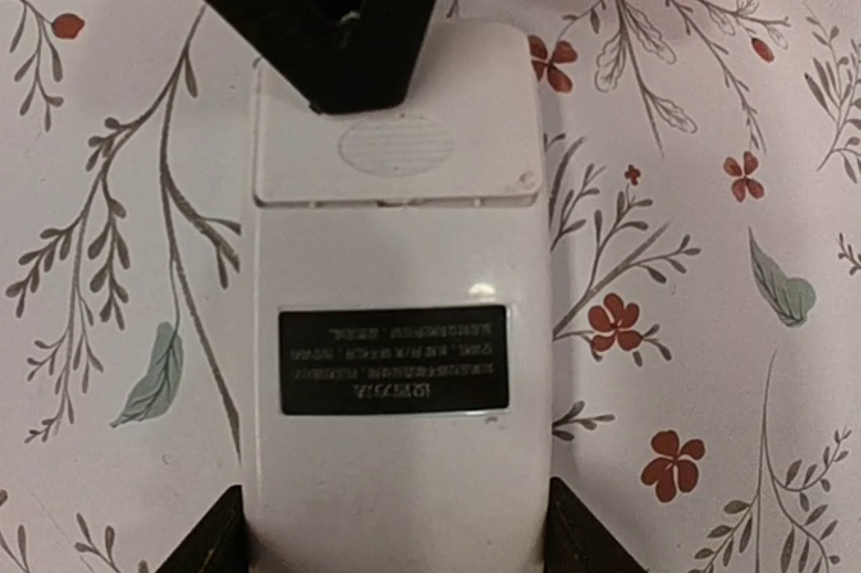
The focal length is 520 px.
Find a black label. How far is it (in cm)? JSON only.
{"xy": [396, 360], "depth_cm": 8.1}
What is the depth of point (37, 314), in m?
0.101
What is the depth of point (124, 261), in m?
0.102
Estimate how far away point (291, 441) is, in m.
0.079
